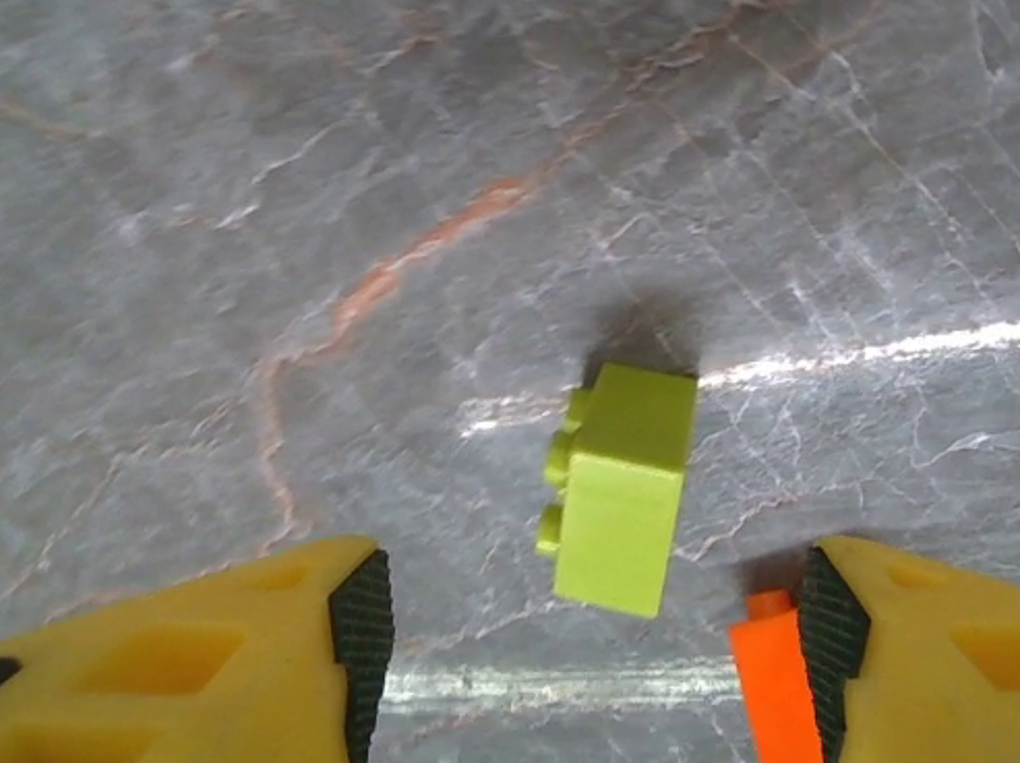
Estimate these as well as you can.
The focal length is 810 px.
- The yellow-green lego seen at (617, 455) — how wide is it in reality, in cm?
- The physical width of the yellow-green lego seen at (617, 455) comes out to 2.3 centimetres.
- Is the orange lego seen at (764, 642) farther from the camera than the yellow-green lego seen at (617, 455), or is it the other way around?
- Of the pair the orange lego seen at (764, 642) and the yellow-green lego seen at (617, 455), the one farther out is the orange lego.
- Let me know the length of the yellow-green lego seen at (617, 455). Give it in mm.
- The longest measurement of the yellow-green lego seen at (617, 455) is around 43 millimetres.
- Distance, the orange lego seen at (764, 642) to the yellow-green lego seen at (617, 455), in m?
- The yellow-green lego seen at (617, 455) lies at a distance from the orange lego seen at (764, 642) of about 0.059 metres.
